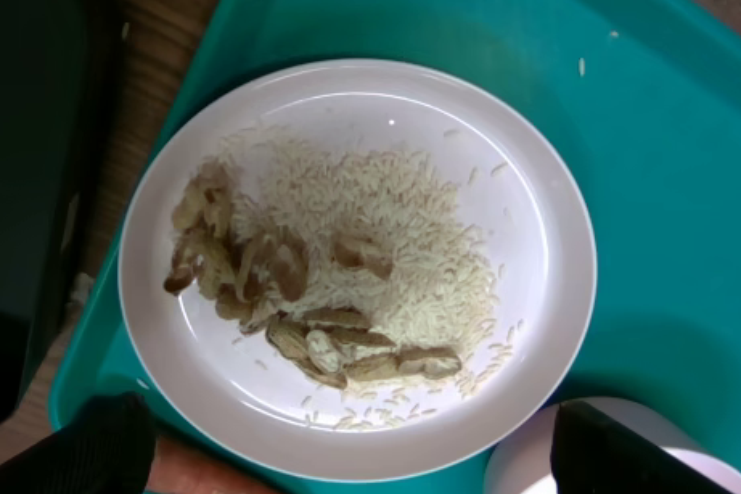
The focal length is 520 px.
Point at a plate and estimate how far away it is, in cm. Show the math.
Position in the image: (356, 105)
Endpoints: (119, 270), (595, 270)
Span in the image = 595 - 119 = 476 px
Actual span ≈ 18.3 cm
Depth = focal length × actual span / span in the image = 520 × 18.3 / 476 = 20.0 cm
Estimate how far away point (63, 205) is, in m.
0.19
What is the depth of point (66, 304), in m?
0.23
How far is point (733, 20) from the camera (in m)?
0.19
